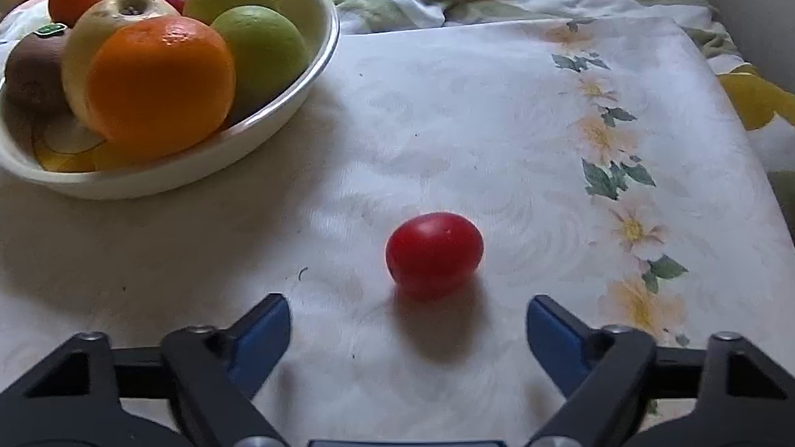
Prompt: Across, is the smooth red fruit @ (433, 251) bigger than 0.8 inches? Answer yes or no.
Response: Yes

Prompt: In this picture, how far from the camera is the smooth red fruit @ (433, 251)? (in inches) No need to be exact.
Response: I'd estimate 7 inches.

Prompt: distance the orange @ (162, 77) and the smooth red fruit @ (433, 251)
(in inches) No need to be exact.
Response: It comes to 4 inches.

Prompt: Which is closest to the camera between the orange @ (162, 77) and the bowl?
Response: That's the orange.

